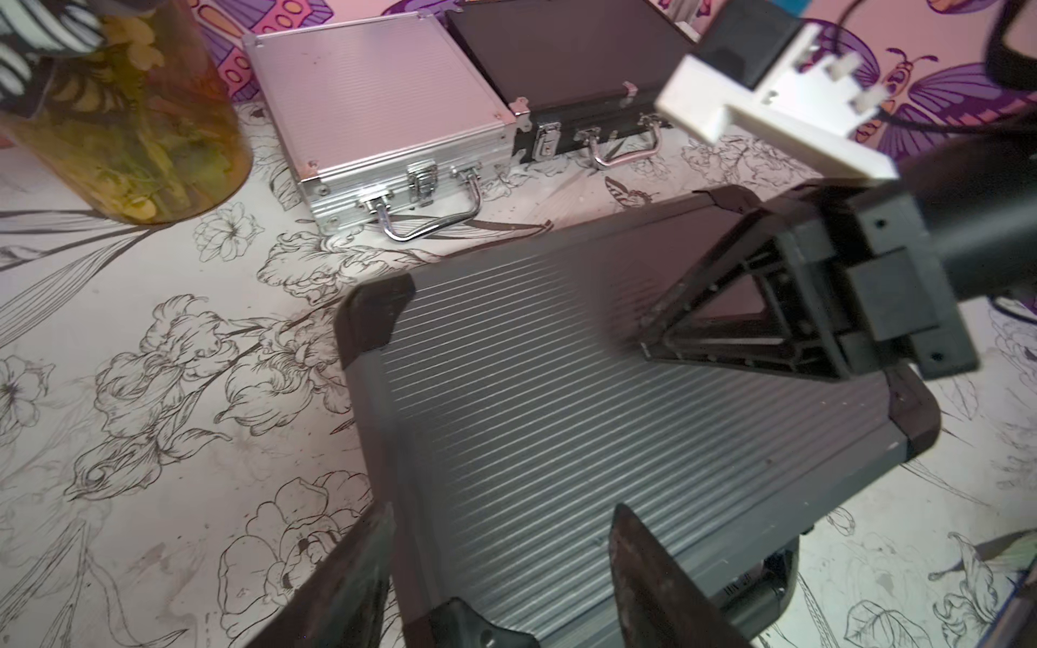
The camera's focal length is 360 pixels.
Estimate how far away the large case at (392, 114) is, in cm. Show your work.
True size: about 20.6 cm
Endpoints: (286, 154), (484, 80)
Size in pixels = sqrt((484 - 286)^2 + (154 - 80)^2) = 211 px
Distance = focal length * true size / size in pixels = 360 * 20.6 / 211 = 35.1 cm
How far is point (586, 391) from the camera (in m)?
0.20
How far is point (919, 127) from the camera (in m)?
0.45
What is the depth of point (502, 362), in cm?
20.5
